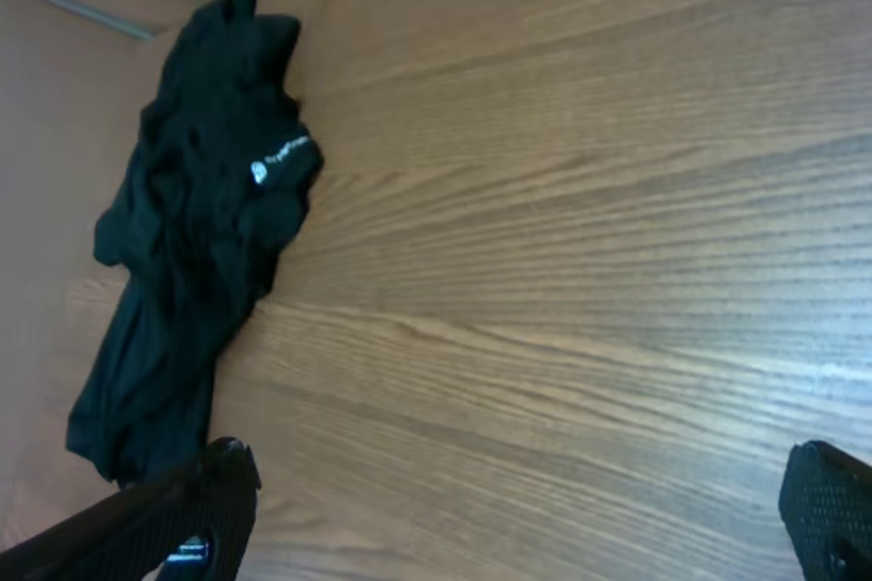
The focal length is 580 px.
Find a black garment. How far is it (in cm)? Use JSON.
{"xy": [201, 219], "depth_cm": 59.1}
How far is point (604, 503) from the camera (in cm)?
32.8
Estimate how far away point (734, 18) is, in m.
0.347
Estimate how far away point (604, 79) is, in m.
0.391
